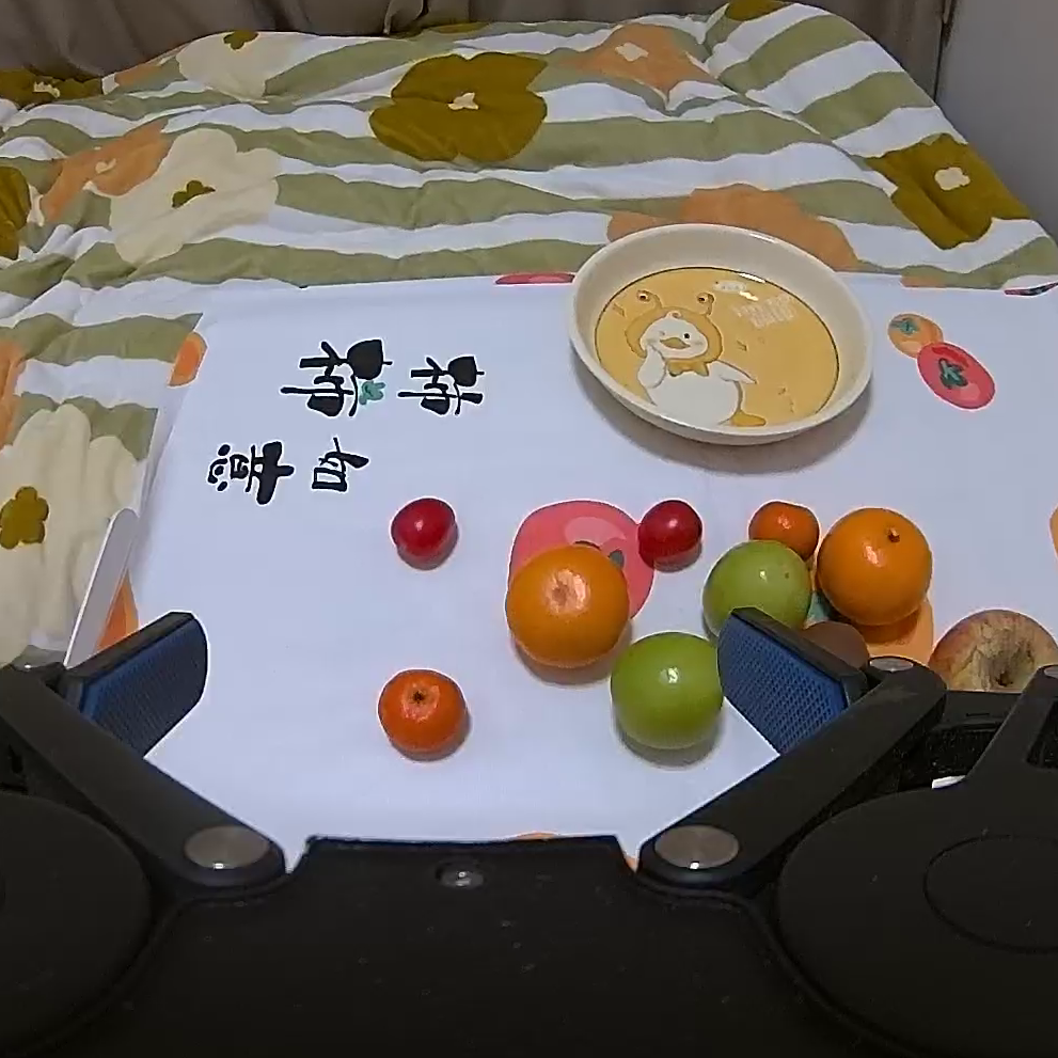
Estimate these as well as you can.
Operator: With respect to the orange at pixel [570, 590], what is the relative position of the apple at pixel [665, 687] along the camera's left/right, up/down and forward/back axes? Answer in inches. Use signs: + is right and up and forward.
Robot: 1.4, -1.4, -1.4
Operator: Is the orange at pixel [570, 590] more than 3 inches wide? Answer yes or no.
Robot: no
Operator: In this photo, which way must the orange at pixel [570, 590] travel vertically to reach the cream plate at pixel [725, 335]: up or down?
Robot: up
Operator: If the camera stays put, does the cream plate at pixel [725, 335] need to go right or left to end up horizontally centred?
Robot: left
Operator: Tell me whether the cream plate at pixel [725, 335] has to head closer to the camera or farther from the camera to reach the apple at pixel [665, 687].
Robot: closer
